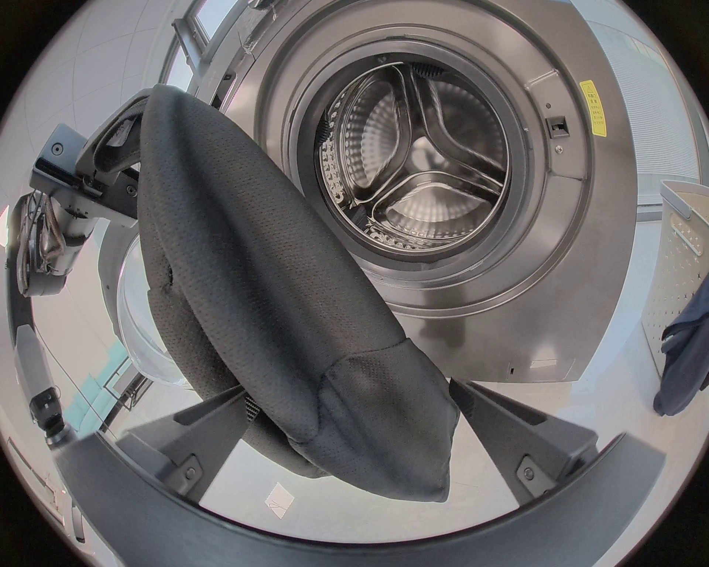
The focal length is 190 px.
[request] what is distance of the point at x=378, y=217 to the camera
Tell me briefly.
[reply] The camera is separated from the point at x=378, y=217 by 59.1 cm.
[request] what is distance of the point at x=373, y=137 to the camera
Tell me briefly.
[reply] The camera is separated from the point at x=373, y=137 by 44.2 cm.
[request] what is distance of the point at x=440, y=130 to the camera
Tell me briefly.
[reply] The camera is separated from the point at x=440, y=130 by 34.5 cm.
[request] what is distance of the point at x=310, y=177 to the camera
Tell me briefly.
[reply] The camera is separated from the point at x=310, y=177 by 30.2 cm.
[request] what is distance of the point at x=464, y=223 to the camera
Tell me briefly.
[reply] The camera is separated from the point at x=464, y=223 by 45.7 cm.
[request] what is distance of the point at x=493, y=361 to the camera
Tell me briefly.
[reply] The camera is separated from the point at x=493, y=361 by 31.3 cm.
